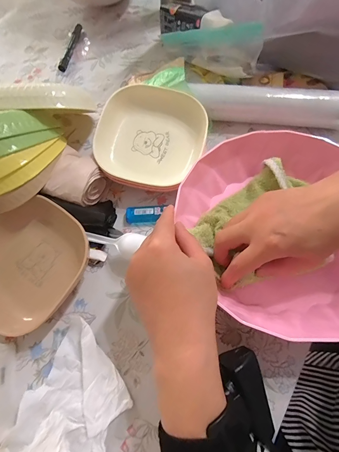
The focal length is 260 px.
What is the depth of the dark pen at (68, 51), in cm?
51.7
